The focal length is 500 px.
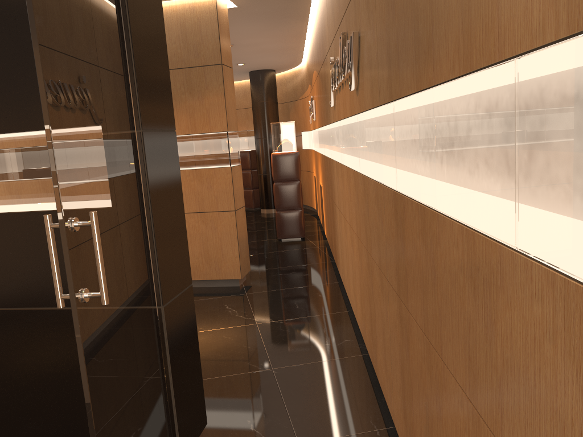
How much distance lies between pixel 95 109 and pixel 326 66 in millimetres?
4154

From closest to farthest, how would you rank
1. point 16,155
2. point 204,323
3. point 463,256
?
point 463,256, point 16,155, point 204,323

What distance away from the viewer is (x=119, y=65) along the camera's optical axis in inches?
87.9

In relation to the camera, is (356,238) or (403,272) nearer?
(403,272)

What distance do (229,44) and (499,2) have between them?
5.27 meters

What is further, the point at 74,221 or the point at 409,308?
the point at 409,308

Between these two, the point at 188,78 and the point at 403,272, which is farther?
the point at 188,78

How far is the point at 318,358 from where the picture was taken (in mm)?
3978

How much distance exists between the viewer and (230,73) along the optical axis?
5.95 m

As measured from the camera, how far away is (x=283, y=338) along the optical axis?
441 cm

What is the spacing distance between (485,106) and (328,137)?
5046mm

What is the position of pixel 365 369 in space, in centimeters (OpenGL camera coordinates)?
(54, -112, -373)

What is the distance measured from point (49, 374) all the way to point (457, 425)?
216 cm

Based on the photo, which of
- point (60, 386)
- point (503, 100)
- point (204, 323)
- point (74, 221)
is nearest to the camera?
point (503, 100)

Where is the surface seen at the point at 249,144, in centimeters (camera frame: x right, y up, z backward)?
(-104, 185, -1258)

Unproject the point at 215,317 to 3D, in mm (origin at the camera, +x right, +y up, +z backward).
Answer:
(-767, -996, -5093)

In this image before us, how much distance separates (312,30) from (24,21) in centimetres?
604

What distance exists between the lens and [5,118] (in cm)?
252

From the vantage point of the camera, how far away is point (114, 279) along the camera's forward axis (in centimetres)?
198

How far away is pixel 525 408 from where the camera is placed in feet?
3.58

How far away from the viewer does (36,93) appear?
246cm

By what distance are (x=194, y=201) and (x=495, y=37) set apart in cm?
513

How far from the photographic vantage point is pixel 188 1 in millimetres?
5604
